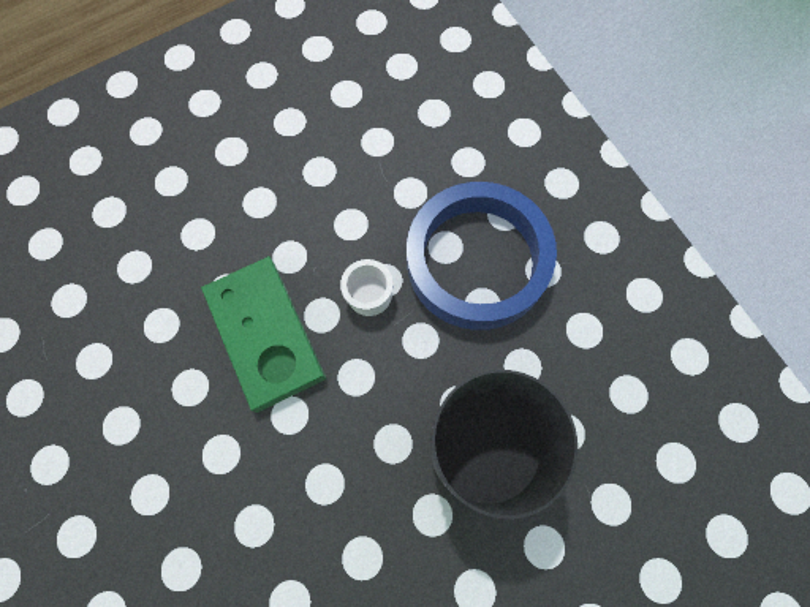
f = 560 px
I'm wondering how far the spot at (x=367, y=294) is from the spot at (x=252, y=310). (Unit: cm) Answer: around 7.7 centimeters
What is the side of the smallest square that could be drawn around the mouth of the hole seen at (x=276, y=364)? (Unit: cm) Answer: around 2.5 centimeters
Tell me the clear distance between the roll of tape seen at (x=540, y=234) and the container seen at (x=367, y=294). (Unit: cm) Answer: around 1.3 centimeters
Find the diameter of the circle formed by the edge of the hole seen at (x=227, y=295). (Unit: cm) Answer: around 0.9 centimeters
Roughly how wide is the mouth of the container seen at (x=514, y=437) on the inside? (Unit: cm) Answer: around 6.8 centimeters
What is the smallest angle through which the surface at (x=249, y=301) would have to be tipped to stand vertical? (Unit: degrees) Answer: around 90 deg
